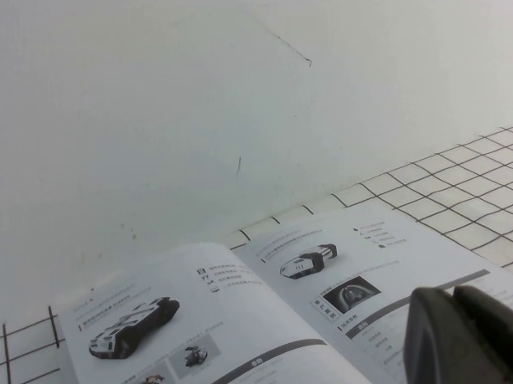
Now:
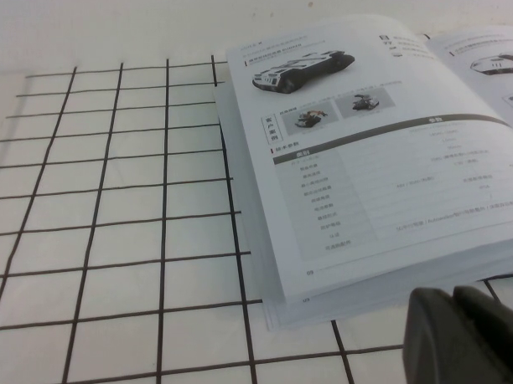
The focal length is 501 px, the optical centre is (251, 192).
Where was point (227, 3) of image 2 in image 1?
[53, 261]
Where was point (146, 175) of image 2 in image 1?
out of view
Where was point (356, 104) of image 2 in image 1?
[188, 359]
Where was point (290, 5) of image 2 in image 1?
[115, 245]
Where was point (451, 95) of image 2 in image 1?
[265, 326]
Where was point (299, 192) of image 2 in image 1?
out of view
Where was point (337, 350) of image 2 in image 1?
out of view
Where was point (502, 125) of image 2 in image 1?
[310, 346]
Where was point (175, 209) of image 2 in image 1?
out of view
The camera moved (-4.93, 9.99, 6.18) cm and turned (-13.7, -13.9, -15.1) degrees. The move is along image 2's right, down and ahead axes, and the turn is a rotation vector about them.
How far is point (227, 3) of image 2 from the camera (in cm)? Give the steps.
In image 1: (53, 261)
Lens distortion: small
Corrected for the turn = (53, 261) rotated by (13.7, 13.9, 15.1) degrees = (187, 105)
Shift in y = 105 - 3 = 102 px
Pixels from centre = 105 - 192 = -87 px
Depth = (focal length × move down - pixels from centre × move ahead) / shift = (501 × 9.99 - (-87) × 6.18) / 102 = (5004.99 - (-537.66)) / 102 = 5542.65 / 102 = 54.3 cm
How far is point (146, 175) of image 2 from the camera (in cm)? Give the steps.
In image 1: out of view, so can't triangulate
Depth ≈ 41.4 cm
